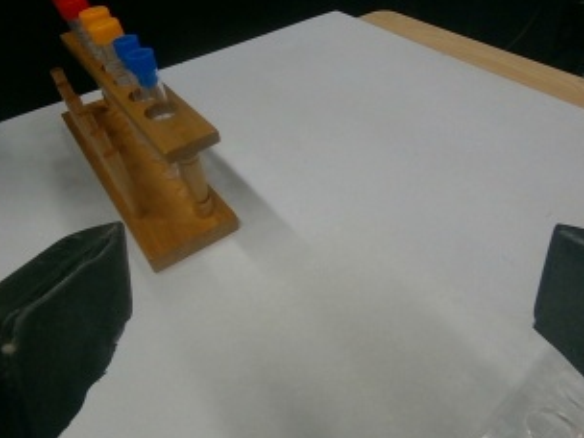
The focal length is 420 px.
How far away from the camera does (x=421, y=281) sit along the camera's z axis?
0.872 feet

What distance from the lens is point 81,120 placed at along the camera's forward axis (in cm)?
29.8

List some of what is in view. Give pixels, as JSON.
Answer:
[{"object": "rack", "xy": [143, 148]}]

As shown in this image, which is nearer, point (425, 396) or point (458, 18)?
point (425, 396)

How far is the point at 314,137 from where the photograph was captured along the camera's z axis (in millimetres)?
385

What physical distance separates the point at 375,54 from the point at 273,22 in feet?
2.26

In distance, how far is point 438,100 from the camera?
416 millimetres

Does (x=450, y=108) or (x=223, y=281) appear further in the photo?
(x=450, y=108)

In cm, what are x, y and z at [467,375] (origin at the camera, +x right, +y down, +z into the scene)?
(9.3, 8.3, 22.2)

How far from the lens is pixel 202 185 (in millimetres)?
280

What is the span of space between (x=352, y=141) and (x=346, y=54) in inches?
7.04

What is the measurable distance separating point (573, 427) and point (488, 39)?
152.4cm

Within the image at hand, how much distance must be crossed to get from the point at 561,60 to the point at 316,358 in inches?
65.20

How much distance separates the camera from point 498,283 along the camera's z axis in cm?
26.0

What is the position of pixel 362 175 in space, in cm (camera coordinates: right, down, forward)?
(5.7, -3.5, 34.2)

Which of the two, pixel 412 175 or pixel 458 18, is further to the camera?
pixel 458 18

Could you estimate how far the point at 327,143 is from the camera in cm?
37.7

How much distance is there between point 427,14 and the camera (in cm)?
143.3
